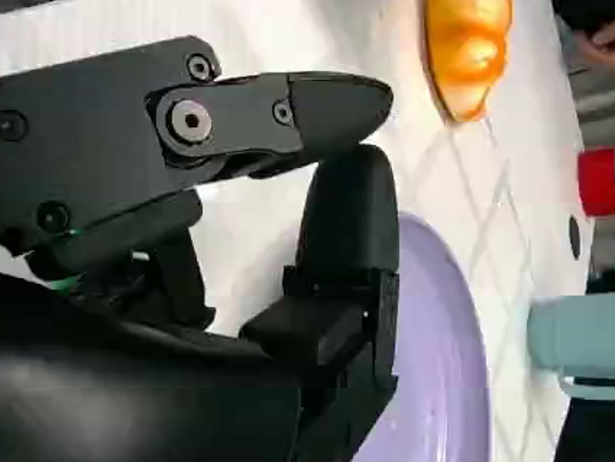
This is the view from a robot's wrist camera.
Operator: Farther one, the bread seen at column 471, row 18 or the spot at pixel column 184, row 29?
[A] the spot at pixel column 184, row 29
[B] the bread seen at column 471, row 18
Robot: [B]
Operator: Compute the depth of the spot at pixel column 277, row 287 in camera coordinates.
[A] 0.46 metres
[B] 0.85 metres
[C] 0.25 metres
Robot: [C]
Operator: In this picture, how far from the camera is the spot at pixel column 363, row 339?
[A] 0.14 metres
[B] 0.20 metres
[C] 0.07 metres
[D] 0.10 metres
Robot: [D]
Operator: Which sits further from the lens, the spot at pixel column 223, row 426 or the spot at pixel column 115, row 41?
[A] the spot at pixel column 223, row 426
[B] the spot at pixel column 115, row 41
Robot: [B]
